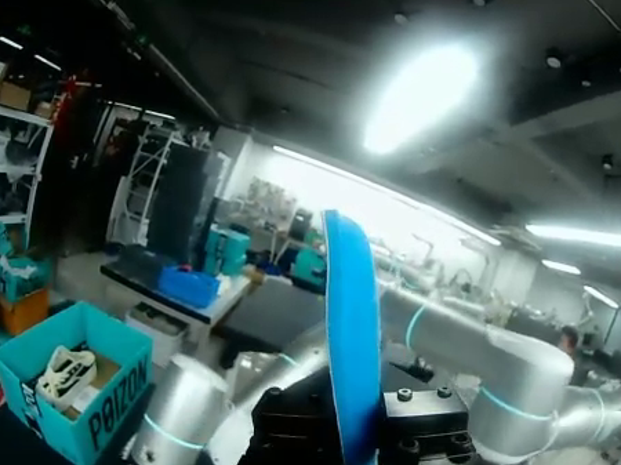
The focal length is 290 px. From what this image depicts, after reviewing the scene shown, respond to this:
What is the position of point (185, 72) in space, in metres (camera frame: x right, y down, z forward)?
(-2.123, -2.601, 3.930)

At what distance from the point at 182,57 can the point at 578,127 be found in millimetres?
5171

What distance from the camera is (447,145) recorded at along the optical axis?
12.298ft

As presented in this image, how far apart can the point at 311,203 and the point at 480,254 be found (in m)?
3.681

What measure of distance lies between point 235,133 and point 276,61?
2707 mm

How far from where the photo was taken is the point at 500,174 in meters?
3.989

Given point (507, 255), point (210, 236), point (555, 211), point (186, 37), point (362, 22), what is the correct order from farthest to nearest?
point (507, 255) > point (555, 211) > point (186, 37) > point (362, 22) > point (210, 236)

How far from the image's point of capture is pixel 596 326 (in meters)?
3.159

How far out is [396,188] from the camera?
18.145ft

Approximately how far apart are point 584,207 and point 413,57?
11.896ft

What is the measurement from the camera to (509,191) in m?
4.320

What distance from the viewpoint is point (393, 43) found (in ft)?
7.662

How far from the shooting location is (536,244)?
450.7cm

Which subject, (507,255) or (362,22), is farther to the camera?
(507,255)

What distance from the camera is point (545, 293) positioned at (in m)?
4.501

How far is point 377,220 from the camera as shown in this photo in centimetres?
567.7

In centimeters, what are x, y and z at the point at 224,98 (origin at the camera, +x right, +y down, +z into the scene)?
(-171.6, -254.5, 499.9)

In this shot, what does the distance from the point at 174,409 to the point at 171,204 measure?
169.1 cm

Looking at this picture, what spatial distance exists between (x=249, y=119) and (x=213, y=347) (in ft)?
18.460

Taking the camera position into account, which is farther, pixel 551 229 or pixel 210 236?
pixel 551 229

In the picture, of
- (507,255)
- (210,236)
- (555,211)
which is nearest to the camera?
(210,236)

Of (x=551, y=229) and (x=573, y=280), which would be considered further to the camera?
(x=573, y=280)

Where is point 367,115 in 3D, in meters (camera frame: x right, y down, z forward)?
(0.861, -1.910, 4.388)
